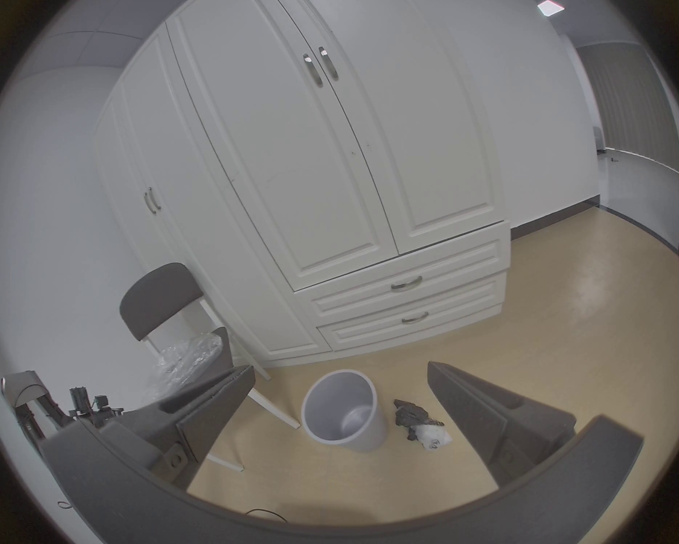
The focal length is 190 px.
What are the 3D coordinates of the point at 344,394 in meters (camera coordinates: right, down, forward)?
(0.020, 0.424, 0.586)

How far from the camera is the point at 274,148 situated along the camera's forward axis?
18.12 inches

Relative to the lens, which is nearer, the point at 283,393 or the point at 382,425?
the point at 382,425

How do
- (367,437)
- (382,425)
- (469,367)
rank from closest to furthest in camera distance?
(367,437) < (382,425) < (469,367)

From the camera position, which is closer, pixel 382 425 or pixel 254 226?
pixel 382 425

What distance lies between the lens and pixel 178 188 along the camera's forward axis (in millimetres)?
522

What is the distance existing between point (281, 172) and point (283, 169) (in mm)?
10

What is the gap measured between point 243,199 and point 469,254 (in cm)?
75.7

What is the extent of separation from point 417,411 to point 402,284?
0.412 meters

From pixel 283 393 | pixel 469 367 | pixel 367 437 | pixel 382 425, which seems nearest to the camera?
pixel 367 437

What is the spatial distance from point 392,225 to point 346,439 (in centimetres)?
59.1

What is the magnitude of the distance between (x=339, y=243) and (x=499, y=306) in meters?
0.742

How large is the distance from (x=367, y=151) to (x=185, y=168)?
613mm

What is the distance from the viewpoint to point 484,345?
61.5 cm

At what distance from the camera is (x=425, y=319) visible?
71.2 centimetres

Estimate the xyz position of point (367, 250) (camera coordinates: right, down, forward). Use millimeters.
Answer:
(89, -67, 593)

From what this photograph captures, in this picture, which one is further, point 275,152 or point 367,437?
point 275,152

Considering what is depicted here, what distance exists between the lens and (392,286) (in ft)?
2.056

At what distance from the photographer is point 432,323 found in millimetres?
720

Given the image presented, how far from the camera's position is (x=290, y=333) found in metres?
0.814

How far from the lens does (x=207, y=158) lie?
1.549ft

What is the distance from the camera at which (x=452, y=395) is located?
0.222 ft

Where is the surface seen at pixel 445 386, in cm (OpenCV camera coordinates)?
(5.1, 5.5, 7.4)
